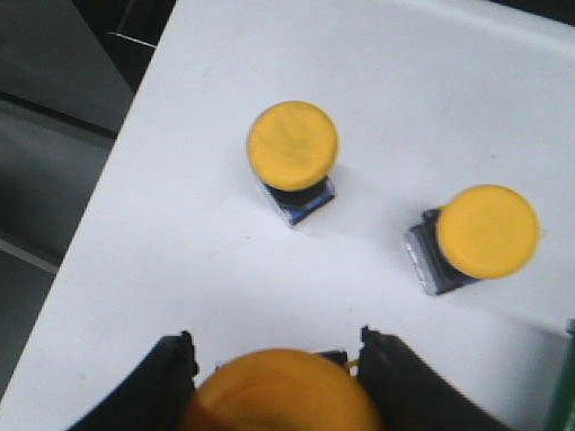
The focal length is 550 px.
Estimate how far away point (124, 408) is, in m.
0.09
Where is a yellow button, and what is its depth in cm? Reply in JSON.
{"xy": [292, 146], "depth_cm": 22.7}
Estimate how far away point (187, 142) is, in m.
0.31
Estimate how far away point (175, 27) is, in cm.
31.7
